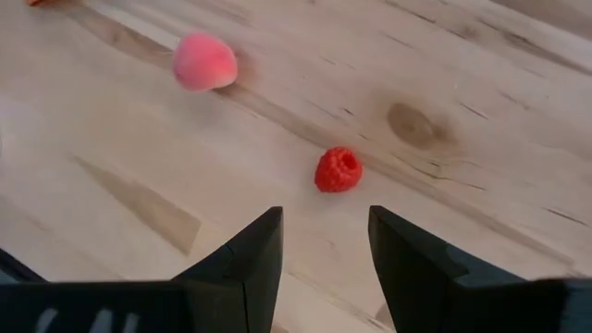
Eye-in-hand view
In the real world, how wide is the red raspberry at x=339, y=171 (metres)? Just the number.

0.024

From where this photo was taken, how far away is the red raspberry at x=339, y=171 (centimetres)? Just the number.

15.1

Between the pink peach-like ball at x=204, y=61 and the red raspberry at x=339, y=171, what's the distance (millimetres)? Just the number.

89

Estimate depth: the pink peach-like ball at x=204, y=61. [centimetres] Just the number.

15.3

